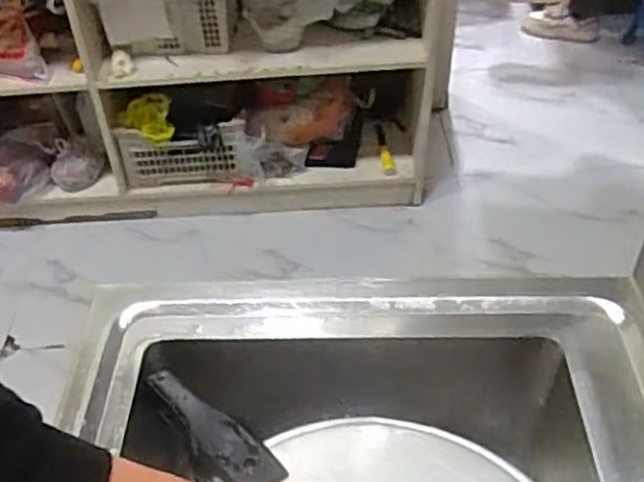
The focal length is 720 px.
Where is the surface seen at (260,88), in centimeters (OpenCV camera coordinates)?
(-14.9, -35.8, 172.2)

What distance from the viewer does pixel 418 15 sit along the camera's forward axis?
158.1 cm

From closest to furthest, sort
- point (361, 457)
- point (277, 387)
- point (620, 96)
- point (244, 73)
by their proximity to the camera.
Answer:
point (361, 457)
point (277, 387)
point (244, 73)
point (620, 96)

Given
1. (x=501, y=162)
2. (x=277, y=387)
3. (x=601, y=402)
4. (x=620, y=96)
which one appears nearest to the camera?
(x=601, y=402)

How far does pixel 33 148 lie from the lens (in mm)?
1766

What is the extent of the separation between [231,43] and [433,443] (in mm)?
1231

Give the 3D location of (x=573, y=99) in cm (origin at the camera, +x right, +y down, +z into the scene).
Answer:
(69.5, -39.0, 208.0)

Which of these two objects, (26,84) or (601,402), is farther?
(26,84)

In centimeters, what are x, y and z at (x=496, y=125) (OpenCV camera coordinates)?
(46.5, -30.7, 198.9)

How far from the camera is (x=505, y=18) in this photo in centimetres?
229.7

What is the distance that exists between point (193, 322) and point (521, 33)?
6.221 ft

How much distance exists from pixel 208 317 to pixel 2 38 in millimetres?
1211

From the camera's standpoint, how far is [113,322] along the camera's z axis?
26.67 inches

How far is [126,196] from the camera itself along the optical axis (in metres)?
1.753

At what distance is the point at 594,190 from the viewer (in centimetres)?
181.4

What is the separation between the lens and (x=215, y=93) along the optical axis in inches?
67.47

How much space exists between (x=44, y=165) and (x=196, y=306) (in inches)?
48.34

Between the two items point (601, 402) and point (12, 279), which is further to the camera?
point (12, 279)

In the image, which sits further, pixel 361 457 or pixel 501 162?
pixel 501 162

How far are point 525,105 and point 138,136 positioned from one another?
1063mm

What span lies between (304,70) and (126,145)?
1.542ft

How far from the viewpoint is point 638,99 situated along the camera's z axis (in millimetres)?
2074

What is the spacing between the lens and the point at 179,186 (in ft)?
5.742
